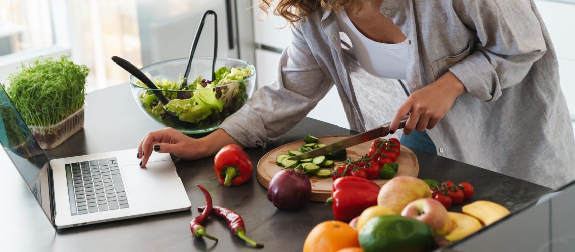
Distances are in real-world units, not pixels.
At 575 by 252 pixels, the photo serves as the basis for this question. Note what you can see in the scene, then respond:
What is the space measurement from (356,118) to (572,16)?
3.87 feet

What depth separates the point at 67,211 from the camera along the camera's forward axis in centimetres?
113

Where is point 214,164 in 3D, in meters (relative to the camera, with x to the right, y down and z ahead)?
(-0.16, 0.09, 1.28)

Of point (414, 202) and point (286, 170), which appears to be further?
point (286, 170)

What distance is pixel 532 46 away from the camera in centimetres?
131

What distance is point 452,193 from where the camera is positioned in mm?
1057

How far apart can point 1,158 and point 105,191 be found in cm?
41

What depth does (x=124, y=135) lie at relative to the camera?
156 cm

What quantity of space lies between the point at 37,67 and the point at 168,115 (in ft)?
1.18

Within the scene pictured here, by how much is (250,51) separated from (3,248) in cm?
273

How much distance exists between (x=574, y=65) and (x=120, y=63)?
188 cm

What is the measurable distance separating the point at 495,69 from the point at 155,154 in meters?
0.83

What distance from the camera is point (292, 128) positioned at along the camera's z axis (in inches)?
61.6

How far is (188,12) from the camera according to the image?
3.37m

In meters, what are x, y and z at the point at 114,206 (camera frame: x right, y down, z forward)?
(-0.35, 0.16, 1.14)

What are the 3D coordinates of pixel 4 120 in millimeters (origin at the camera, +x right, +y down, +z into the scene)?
(-625, -13, 1248)

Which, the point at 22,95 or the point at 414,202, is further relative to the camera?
the point at 22,95

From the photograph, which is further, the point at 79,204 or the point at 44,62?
the point at 44,62

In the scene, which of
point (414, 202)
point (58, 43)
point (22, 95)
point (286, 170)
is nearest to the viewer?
point (414, 202)

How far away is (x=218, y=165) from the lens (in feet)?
4.02

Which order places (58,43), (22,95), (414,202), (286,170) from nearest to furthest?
(414,202), (286,170), (22,95), (58,43)

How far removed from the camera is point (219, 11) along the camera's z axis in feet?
11.4

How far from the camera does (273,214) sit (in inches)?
43.2
